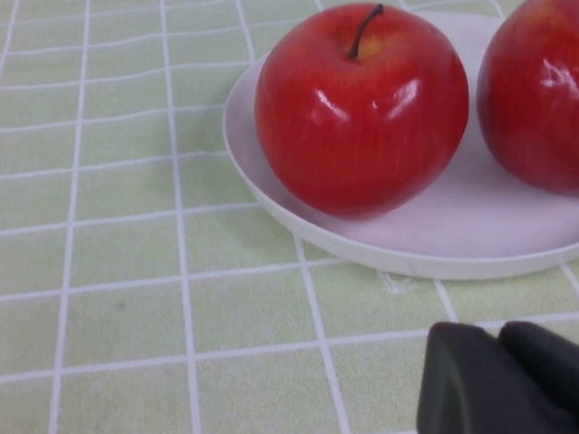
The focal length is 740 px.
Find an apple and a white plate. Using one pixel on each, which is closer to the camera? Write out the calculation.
Apple: at (360, 110), depth ≈ 26.2 cm
White plate: at (478, 224), depth ≈ 30.3 cm
Depths: 26.2 < 30.3
Answer: apple
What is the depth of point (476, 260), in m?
0.267
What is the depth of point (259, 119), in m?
0.291
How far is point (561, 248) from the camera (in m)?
0.264
